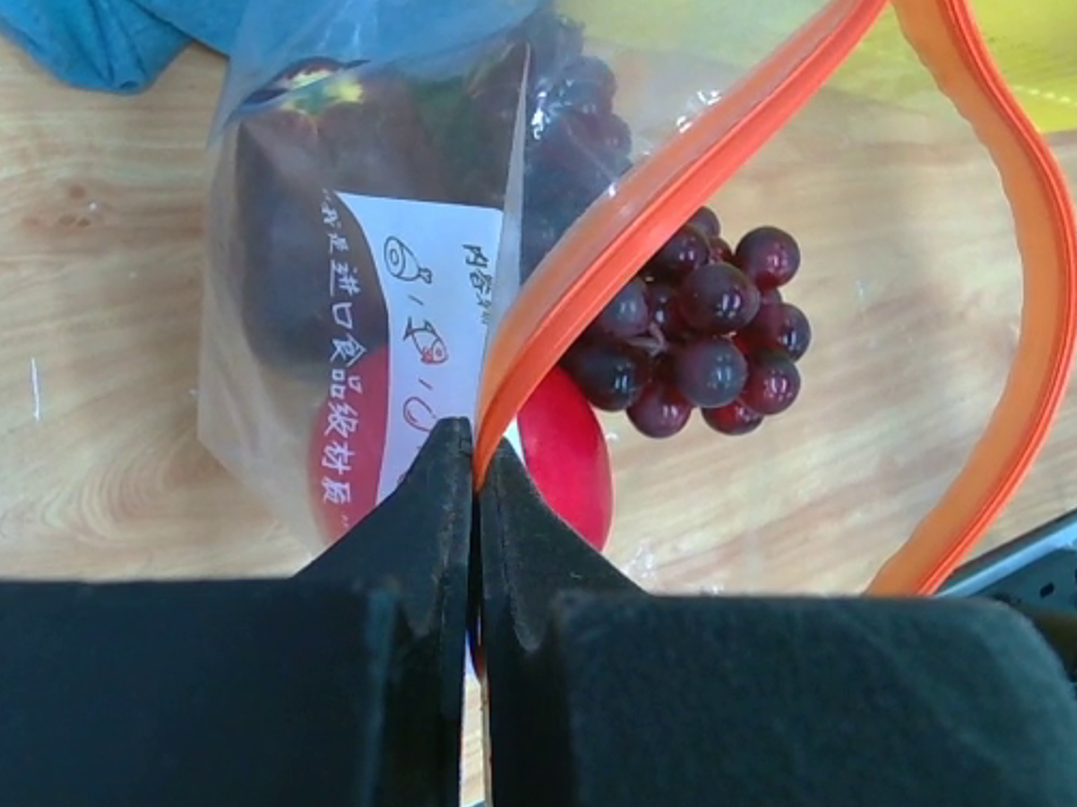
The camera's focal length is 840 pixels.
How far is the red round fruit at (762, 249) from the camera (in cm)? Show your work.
Actual span ≈ 1.7 cm
Edges: (746, 233), (790, 277)
Apparent span = √((790 - 746)² + (277 - 233)²) = 62 px
Depth = focal length × actual span / apparent span = 840 × 1.7 / 62 = 23.0 cm
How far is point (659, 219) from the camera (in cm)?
10.8
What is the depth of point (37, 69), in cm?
30.0
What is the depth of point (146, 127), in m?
0.315
